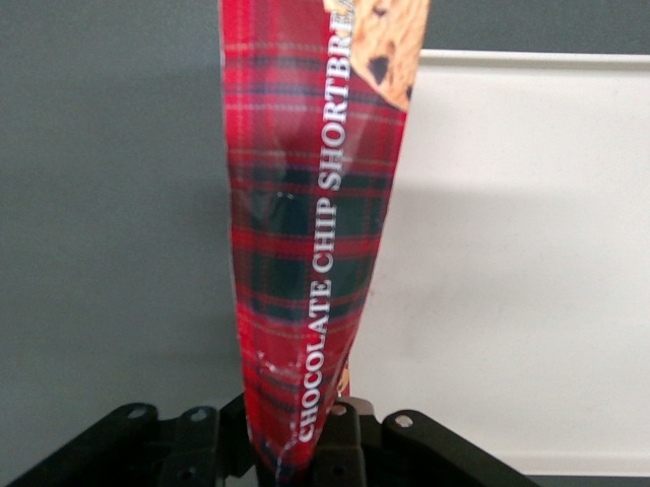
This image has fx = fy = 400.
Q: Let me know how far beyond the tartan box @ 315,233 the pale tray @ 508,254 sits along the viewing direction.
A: 15.4 cm
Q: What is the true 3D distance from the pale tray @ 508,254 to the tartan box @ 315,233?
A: 18.7 cm
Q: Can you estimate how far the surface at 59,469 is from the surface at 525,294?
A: 23.0 cm
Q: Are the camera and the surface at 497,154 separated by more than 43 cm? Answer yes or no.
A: no
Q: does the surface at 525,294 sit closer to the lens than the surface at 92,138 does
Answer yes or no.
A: no
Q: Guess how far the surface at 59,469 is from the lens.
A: 8.9 cm
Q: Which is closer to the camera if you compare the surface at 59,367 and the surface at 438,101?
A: the surface at 438,101
